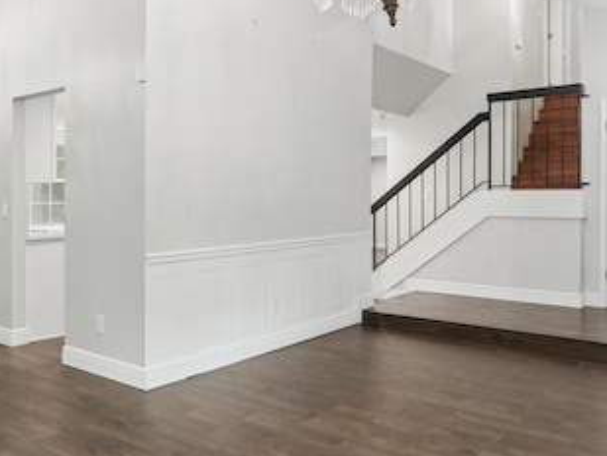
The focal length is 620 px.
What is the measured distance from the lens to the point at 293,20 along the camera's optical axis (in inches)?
208

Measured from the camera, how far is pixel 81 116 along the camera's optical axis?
4.55 meters

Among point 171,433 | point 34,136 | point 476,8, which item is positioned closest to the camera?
point 171,433

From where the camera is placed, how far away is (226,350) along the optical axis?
4787mm

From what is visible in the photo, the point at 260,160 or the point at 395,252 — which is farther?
the point at 395,252

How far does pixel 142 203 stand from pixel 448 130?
5161 mm

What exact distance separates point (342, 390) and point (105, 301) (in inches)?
70.0

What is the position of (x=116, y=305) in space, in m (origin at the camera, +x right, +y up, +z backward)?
(-1.31, -0.54, -4.34)

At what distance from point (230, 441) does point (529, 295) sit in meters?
4.48

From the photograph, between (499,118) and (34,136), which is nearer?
(34,136)

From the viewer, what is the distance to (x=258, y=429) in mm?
3553

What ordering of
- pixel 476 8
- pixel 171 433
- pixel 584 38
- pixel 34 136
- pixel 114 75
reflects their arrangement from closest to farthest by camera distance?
pixel 171 433 < pixel 114 75 < pixel 34 136 < pixel 584 38 < pixel 476 8

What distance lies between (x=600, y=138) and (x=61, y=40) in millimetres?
5251

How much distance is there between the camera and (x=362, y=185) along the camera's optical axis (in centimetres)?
626

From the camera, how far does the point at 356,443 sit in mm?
3375

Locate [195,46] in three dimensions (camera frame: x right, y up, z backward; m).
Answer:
(-0.78, 1.31, -4.40)

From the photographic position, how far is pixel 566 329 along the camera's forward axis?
554cm

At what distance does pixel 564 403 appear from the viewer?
406 cm

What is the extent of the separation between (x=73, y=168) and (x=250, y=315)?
5.86 ft

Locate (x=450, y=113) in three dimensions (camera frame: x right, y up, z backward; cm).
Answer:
(191, 151, -818)

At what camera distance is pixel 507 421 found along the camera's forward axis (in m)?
3.73

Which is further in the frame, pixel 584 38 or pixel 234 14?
pixel 584 38

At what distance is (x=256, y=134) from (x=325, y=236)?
131 cm
